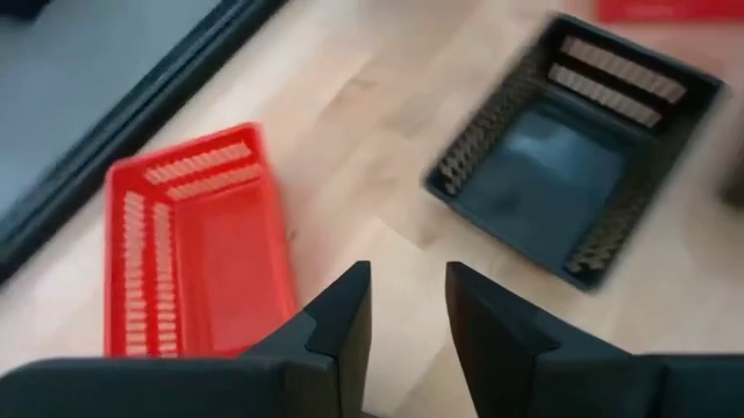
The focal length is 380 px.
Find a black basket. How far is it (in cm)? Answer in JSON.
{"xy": [551, 170], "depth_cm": 26.6}
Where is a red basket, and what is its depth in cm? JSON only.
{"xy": [200, 294], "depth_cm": 26.8}
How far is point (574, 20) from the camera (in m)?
0.244
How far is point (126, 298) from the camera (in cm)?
22.7
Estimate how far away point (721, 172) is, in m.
0.253
